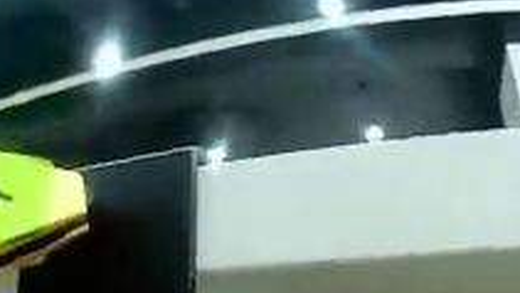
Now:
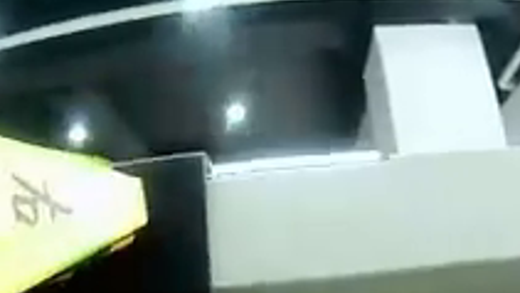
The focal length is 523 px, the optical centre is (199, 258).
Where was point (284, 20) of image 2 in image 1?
[415, 39]
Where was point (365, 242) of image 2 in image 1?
[341, 228]
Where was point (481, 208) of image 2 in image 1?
[467, 192]
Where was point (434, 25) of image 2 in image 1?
out of view
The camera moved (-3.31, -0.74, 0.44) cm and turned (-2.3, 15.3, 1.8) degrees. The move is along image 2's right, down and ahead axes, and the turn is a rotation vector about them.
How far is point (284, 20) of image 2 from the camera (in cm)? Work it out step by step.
In image 1: (415, 39)
Lens distortion: too large to triangulate
Estimated depth ~ 322.7 cm
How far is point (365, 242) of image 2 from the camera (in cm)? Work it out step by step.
In image 1: (341, 228)
Lens distortion: too large to triangulate
Estimated depth ~ 10.1 cm
